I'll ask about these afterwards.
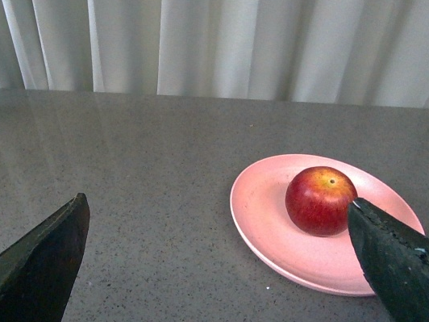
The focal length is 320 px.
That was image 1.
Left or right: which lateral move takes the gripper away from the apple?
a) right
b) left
b
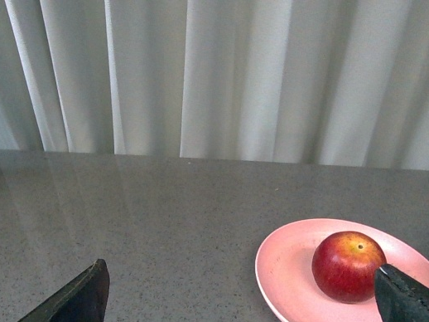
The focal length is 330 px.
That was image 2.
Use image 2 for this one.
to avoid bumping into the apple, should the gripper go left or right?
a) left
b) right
a
